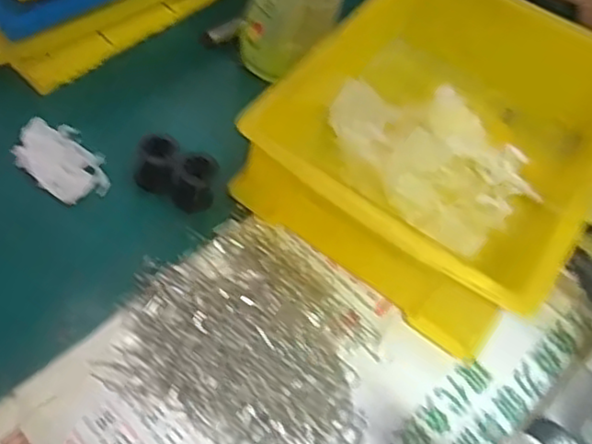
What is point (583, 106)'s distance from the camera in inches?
20.56

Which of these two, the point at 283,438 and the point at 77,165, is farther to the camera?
the point at 77,165

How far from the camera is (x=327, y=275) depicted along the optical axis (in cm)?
43.8

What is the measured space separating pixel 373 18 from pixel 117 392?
0.303m

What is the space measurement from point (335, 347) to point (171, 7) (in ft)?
0.947

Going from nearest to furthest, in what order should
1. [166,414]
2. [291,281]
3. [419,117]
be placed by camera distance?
[166,414], [291,281], [419,117]

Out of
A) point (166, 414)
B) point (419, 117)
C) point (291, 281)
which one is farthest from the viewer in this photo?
point (419, 117)

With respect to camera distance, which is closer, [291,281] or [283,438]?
[283,438]

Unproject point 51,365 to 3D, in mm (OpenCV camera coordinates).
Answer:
(-134, 79, 368)

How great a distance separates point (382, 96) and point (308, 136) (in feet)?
0.314

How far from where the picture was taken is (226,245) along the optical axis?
0.432 metres

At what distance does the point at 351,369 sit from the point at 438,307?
0.064 m

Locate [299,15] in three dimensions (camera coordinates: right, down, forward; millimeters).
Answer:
(1, -138, 458)

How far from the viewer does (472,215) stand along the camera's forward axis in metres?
0.451

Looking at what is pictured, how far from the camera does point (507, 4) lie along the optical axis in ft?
1.712

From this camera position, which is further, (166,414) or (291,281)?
(291,281)

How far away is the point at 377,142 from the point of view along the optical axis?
47.0 cm

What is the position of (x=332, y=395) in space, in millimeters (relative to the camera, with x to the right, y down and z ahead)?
(15, 92, 397)

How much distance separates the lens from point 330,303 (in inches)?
16.93

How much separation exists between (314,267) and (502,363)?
0.115m

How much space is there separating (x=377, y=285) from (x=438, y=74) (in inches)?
7.29

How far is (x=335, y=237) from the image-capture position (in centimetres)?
43.8

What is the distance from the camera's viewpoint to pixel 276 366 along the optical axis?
393mm
